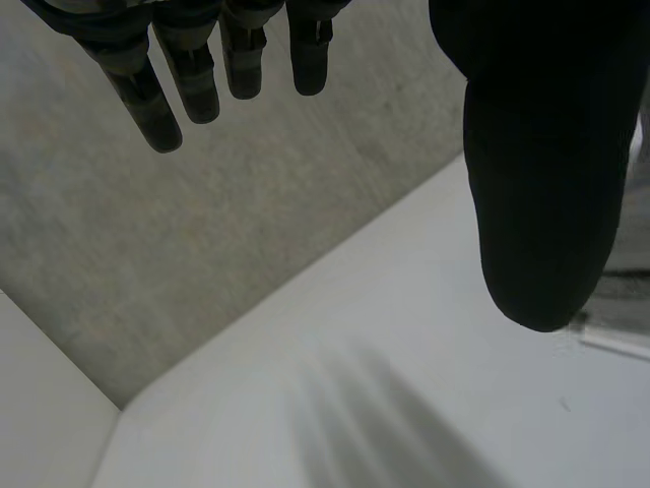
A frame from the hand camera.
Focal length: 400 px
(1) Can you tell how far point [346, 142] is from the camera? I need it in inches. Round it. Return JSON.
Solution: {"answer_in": 27}
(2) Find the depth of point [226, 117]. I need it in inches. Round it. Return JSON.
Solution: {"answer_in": 25}
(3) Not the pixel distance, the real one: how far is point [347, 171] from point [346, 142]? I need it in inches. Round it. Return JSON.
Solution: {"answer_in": 2}
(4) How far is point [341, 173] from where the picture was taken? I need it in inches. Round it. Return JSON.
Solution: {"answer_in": 28}
